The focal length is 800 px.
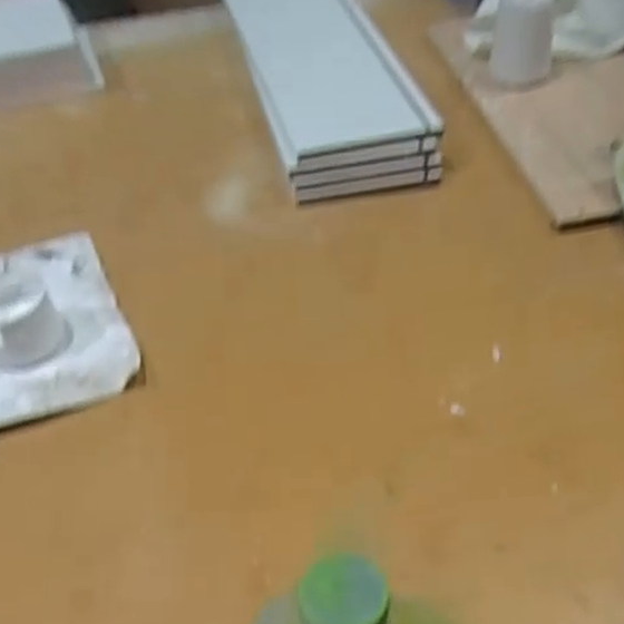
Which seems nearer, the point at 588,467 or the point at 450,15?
the point at 588,467

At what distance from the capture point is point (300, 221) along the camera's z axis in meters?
0.74

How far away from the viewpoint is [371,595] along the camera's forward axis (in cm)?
24.8

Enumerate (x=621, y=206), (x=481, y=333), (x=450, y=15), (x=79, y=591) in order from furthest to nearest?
(x=450, y=15), (x=621, y=206), (x=481, y=333), (x=79, y=591)

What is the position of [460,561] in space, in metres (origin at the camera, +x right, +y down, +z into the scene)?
(0.094, 0.157, 0.489)

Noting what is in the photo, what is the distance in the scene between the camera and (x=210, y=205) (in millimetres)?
756

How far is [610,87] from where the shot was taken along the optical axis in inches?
33.46

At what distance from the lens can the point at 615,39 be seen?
0.91m

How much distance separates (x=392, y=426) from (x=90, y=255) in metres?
0.33

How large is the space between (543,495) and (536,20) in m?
0.54

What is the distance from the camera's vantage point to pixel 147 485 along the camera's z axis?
53.5 cm

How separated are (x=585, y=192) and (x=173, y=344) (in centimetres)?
39.6

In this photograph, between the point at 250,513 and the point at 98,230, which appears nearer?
the point at 250,513

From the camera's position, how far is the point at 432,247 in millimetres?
712

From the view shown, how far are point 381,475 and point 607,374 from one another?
0.20m

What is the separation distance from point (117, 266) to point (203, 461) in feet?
0.76

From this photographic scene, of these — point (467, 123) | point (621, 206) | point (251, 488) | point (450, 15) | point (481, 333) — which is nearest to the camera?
point (251, 488)

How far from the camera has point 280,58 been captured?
2.837 ft

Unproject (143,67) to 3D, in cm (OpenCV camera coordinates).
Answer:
(-20.1, -29.0, 99.3)

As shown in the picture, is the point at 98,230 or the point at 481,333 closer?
the point at 481,333

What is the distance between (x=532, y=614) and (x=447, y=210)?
0.40 metres

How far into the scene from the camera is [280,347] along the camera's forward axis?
617mm

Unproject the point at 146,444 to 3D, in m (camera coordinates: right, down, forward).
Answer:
(-0.116, 0.093, 0.560)
